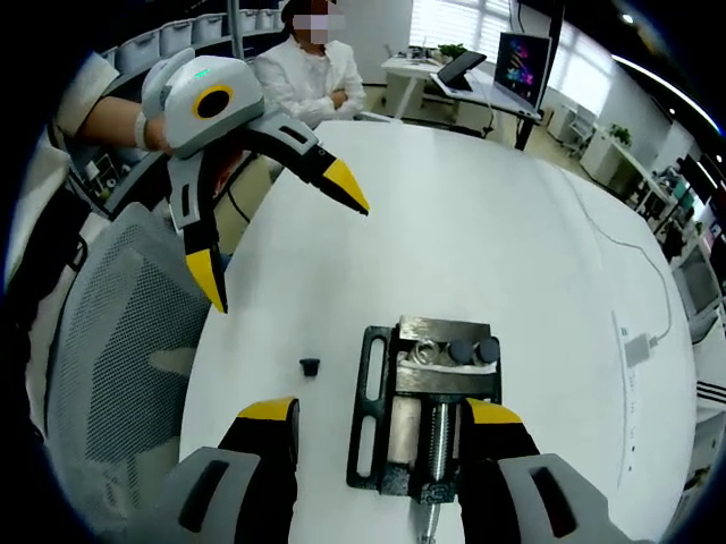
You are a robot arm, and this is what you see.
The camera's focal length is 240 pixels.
Are the camera and the spot at (254,158) separated by more than 350 cm? -> nope
Checking: how far is the spot at (348,100) from my camera right now in centimetres? -> 74.8 cm
Distance from camera to the spot at (442,105): does it exceed 100 cm? -> yep
Tell me the distance from the viewpoint to the spot at (428,354). (Unit: centimetres) -> 17.0 cm
